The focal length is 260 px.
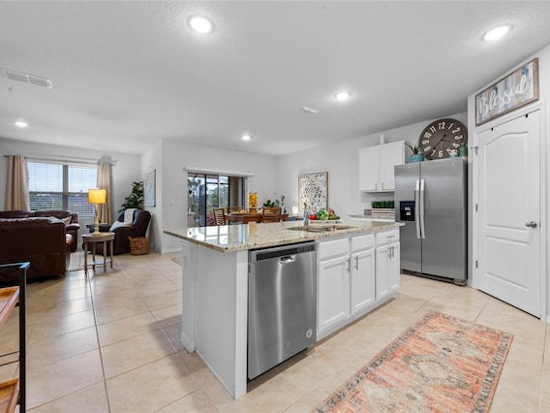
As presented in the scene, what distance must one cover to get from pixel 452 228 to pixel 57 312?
475cm

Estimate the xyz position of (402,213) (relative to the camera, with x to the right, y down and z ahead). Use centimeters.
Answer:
(200, 11, 400)

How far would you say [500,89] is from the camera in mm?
2816

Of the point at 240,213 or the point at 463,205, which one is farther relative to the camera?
the point at 240,213

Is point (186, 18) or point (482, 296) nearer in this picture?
point (186, 18)

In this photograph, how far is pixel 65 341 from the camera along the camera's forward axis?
209 cm

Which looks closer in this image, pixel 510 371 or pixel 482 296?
pixel 510 371

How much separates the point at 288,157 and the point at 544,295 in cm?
575

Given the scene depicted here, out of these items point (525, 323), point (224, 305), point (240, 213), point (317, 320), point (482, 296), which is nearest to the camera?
point (224, 305)

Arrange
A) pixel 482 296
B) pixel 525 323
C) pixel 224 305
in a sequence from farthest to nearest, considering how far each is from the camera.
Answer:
pixel 482 296 → pixel 525 323 → pixel 224 305

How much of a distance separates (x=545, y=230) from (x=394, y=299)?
5.07 feet

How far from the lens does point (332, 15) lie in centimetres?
190

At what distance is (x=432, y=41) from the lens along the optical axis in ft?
7.21

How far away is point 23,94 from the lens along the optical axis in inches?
131

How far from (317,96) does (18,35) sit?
116 inches

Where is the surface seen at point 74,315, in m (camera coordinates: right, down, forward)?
(-1.99, 1.08, 2.56)

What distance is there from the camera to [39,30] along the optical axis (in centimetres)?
211

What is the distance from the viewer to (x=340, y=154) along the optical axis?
5787mm

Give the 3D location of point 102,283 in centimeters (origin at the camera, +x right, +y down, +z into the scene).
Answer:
(-238, 106, 356)

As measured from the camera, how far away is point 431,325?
2325mm

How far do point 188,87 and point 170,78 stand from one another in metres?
0.27

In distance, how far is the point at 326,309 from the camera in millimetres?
2046

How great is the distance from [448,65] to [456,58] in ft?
0.41
